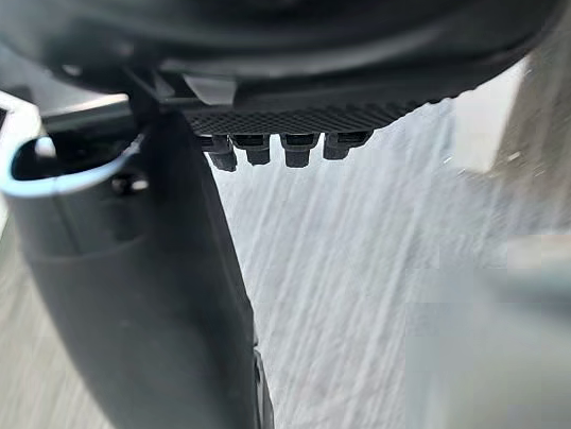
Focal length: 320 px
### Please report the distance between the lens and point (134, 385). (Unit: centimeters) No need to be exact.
I'd say 6 cm.

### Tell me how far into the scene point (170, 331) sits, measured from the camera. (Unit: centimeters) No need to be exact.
Its depth is about 5 cm.

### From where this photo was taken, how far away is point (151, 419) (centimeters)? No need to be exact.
The depth is 6 cm.

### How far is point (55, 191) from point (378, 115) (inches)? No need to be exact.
3 in

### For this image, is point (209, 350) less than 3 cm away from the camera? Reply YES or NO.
NO

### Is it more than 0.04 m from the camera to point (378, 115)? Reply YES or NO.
YES

